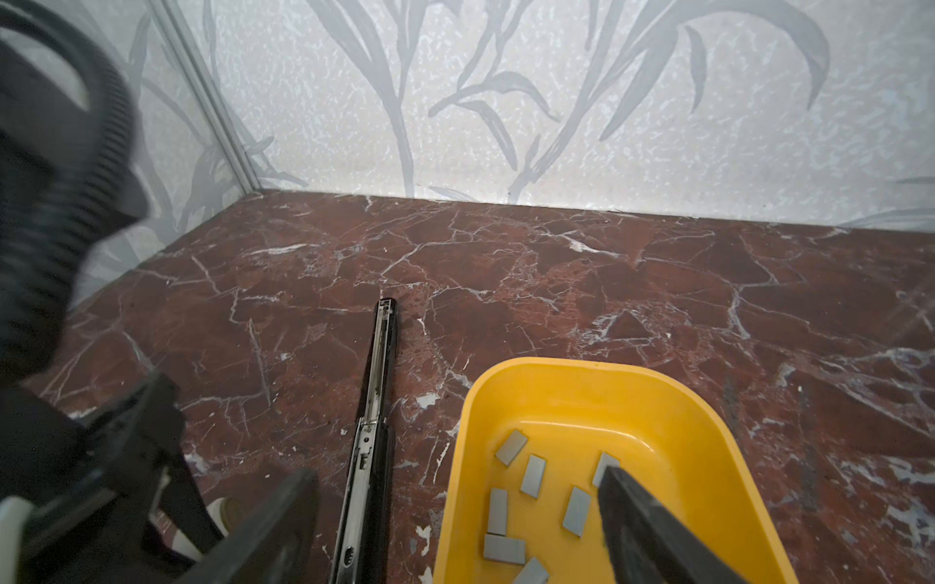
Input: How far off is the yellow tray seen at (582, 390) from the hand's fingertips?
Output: 19.0 cm
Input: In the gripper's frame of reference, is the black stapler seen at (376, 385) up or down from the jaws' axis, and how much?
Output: down 11.4 cm
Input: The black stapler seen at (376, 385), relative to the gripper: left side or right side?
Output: left
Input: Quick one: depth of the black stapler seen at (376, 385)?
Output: 29.6 cm
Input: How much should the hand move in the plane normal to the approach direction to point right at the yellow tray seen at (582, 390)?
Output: right 10.1 cm; down 9.0 cm
